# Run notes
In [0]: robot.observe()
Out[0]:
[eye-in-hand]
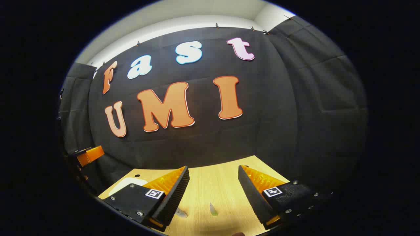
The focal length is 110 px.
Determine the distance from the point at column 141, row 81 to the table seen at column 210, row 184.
My estimate is 856 millimetres.
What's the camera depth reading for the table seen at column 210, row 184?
Maybe 499 millimetres.
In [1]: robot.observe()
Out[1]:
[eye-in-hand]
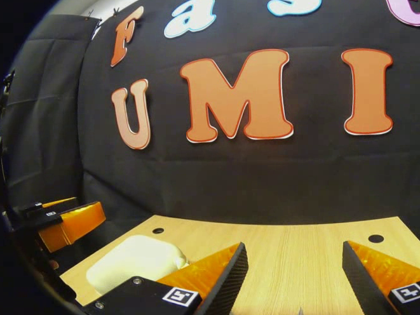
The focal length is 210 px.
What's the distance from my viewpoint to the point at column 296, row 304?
Somewhere near 316 millimetres.
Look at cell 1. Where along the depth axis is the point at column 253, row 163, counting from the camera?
Looks like 668 millimetres.
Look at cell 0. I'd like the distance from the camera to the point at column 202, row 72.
Looks like 601 millimetres.
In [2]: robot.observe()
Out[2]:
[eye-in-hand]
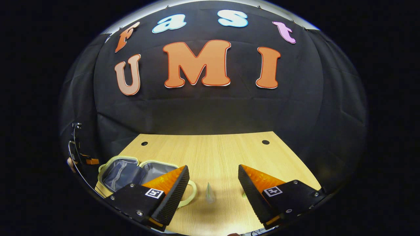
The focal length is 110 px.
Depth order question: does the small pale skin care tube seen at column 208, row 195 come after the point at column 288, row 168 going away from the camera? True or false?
False
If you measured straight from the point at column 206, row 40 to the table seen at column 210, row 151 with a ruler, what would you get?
Estimated: 698 millimetres.
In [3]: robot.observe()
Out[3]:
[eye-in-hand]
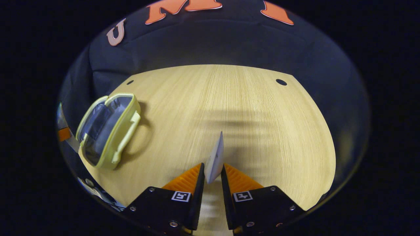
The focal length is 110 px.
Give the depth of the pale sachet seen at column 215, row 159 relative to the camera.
Roughly 117 millimetres from the viewpoint.
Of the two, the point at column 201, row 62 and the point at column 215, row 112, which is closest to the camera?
Going with the point at column 215, row 112.
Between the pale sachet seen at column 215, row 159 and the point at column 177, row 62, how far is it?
Around 602 millimetres.
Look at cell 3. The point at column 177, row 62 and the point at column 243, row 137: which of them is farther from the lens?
The point at column 177, row 62 is deeper.
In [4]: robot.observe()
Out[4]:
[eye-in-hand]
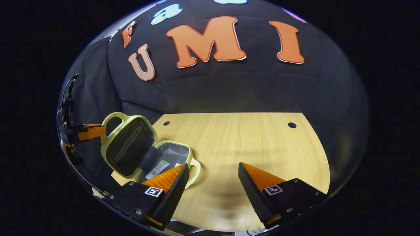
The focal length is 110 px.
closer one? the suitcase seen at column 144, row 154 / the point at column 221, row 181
The closer one is the point at column 221, row 181.
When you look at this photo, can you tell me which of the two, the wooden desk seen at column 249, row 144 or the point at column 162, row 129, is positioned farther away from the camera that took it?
the point at column 162, row 129
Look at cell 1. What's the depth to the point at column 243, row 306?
356 millimetres.
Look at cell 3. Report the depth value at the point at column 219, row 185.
The camera is 163 millimetres from the point at column 219, row 185.
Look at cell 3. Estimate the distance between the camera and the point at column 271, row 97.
320 millimetres or so.
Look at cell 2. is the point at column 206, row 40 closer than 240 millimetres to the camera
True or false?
False
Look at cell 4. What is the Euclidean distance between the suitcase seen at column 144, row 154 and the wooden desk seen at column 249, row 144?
Around 496 millimetres, point to point.
